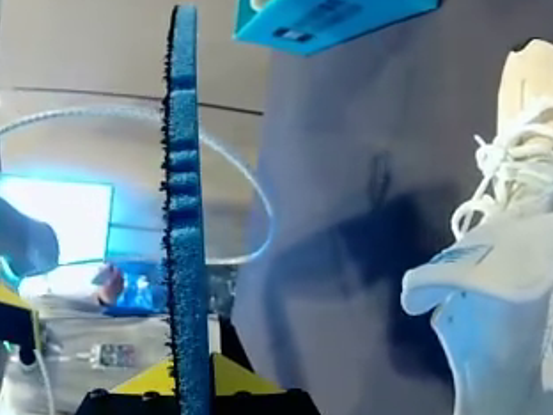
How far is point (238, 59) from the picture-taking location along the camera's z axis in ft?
5.80

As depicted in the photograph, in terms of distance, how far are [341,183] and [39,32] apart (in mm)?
1717

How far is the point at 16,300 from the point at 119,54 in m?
1.77

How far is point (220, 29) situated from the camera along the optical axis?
1.67 meters

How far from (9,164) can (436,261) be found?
2195 mm

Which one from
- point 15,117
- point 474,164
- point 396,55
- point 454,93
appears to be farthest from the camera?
point 15,117

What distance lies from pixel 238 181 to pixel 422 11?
175.3cm

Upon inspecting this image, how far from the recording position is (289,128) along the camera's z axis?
2.369 ft

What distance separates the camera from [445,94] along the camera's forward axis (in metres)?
0.33

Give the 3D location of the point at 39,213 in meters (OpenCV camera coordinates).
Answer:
(-1.189, 0.026, 1.620)

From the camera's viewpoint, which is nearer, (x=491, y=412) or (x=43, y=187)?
(x=491, y=412)

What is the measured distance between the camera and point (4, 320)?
0.438ft

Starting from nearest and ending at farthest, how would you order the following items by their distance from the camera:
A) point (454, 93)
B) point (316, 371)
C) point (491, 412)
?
point (491, 412), point (454, 93), point (316, 371)

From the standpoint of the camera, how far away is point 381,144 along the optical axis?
1.430 ft

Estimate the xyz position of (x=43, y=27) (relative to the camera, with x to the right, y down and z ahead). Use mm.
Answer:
(-1083, -907, 1405)

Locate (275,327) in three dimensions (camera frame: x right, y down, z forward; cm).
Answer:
(0.4, 22.5, 68.3)

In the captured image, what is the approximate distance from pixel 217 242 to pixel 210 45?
1127 millimetres

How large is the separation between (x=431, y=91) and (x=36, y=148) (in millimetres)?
1978

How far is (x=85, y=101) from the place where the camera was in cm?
165.5

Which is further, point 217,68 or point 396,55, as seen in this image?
point 217,68

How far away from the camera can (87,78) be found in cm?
160.1

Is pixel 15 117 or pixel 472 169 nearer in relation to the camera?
pixel 472 169

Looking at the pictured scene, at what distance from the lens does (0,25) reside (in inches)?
51.82
